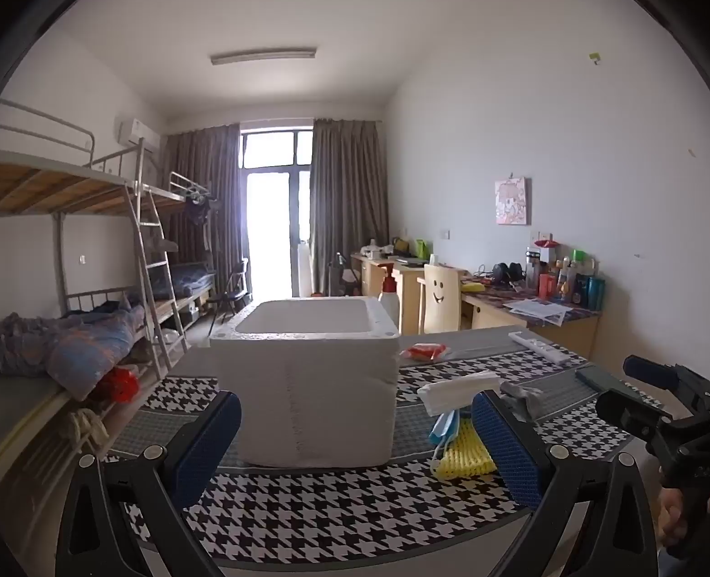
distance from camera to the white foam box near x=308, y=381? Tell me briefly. Roughly 0.24 m.
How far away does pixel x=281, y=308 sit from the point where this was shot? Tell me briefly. Depth: 0.38 m.
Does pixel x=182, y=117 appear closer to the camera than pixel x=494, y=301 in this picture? no
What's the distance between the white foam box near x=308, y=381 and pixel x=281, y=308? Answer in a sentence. The distance is about 0.16 m.
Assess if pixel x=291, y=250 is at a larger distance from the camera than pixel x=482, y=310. yes
